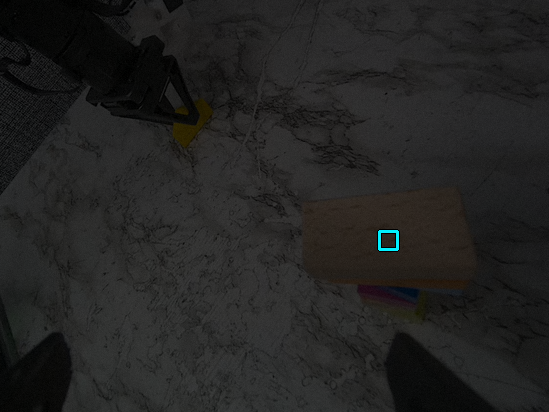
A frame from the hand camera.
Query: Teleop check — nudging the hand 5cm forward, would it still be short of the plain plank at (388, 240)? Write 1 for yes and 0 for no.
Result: 0
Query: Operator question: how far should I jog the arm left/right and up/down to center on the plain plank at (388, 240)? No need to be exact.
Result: 6cm to the right, then 1cm up
